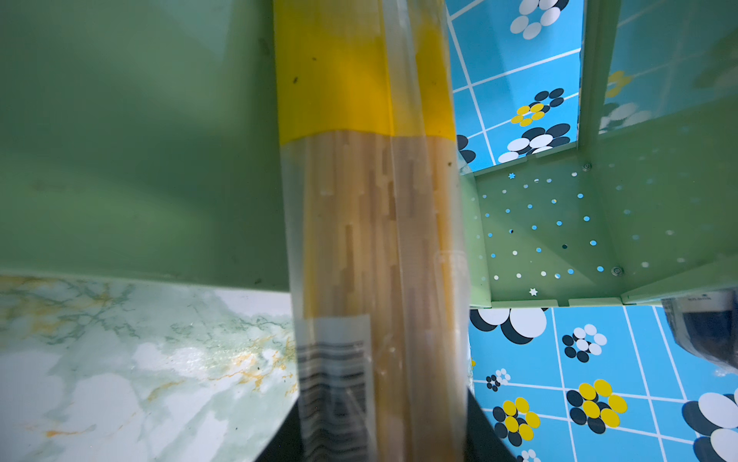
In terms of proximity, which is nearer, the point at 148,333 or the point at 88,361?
the point at 88,361

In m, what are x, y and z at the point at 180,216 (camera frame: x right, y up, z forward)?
(-0.058, -0.001, 0.073)

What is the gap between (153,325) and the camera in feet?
0.511

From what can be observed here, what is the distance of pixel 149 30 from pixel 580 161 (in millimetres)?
433

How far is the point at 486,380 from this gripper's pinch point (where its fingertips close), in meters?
0.679

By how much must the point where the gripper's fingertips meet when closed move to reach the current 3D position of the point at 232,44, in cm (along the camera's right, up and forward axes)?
(-5.6, 10.9, 0.1)

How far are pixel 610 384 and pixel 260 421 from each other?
2.162 ft

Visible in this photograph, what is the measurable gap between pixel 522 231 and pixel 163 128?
1.303 feet

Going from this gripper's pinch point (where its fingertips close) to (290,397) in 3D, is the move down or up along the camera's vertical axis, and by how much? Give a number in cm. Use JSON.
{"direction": "down", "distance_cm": 9.6}

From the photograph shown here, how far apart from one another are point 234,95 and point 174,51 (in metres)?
0.019

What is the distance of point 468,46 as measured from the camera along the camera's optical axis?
0.344 m

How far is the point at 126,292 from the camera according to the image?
0.149 meters

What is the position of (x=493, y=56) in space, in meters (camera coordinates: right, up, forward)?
(0.149, 0.204, 0.359)

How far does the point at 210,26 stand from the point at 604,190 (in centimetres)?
40.8

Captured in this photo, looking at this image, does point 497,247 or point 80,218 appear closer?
point 80,218

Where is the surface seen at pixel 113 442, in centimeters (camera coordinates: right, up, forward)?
(-14.2, -11.1, 13.5)

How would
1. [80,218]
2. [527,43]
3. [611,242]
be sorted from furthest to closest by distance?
1. [527,43]
2. [611,242]
3. [80,218]

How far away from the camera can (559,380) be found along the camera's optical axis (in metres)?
0.563

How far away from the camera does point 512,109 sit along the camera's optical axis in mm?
448

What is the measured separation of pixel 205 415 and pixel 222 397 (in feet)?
0.040

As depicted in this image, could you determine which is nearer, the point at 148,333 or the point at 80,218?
the point at 80,218

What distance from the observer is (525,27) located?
1.055ft

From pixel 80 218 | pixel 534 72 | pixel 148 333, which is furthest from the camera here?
pixel 534 72

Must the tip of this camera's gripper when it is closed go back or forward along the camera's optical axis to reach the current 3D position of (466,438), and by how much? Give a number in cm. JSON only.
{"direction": "back", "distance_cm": 3.7}

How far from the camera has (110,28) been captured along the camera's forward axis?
0.067m

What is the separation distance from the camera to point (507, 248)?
37.6 centimetres

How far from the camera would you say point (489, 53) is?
1.161 ft
